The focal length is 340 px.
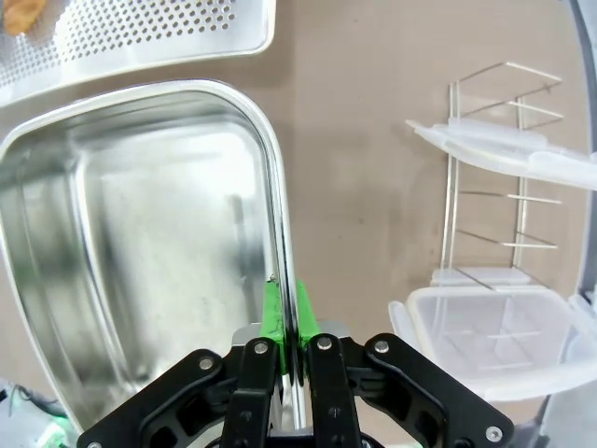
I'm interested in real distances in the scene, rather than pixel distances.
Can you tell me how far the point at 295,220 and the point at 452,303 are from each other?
18.3 cm

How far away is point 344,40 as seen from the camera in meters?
0.310

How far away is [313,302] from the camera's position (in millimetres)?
336

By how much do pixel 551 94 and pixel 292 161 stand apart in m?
0.313

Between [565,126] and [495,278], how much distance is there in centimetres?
20.0

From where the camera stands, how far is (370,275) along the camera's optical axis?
0.329 meters

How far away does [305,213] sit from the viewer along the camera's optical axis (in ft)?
1.083

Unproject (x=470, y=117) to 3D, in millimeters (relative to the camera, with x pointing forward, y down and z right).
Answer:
(307, -115, 174)

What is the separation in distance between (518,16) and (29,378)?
34.81 inches

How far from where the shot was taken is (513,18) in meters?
0.286

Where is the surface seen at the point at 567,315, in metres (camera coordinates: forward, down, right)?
(0.260, 0.088, 0.270)

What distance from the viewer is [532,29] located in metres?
0.285

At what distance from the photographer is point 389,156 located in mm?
318

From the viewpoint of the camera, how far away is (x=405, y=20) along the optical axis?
30.1cm

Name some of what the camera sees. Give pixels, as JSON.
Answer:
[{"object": "roll fragment", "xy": [16, 12]}]
